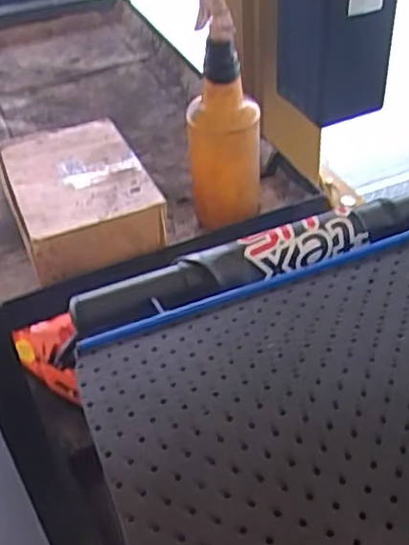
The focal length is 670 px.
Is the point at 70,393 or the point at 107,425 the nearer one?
the point at 107,425

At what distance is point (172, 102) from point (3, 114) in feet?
0.923

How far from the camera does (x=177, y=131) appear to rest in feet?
3.382

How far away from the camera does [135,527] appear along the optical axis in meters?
0.405

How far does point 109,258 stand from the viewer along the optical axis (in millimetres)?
791

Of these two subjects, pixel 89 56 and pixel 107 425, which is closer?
pixel 107 425

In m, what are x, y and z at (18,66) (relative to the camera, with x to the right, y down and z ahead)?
(-0.353, -0.392, 1.282)

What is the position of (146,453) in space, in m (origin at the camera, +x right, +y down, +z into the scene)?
(-0.036, 0.113, 0.435)

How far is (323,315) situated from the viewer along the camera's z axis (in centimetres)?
52.3

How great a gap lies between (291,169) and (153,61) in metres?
0.428

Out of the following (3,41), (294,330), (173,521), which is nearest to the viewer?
(173,521)

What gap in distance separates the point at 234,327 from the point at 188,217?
376 mm

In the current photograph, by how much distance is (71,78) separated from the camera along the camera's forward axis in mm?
1207

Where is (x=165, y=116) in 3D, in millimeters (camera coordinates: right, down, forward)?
(-65, -258, 1105)

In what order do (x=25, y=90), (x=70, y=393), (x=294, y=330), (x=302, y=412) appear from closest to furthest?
(x=302, y=412) < (x=294, y=330) < (x=25, y=90) < (x=70, y=393)

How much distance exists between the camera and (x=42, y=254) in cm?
75.0

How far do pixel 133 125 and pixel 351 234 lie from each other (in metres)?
0.545

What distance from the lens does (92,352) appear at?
52.2 cm

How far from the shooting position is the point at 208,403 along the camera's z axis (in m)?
0.459

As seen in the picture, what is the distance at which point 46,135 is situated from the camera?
91.1 cm

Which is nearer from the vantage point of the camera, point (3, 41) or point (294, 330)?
point (294, 330)

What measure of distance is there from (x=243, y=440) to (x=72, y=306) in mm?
242

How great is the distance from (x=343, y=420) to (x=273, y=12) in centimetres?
115.4
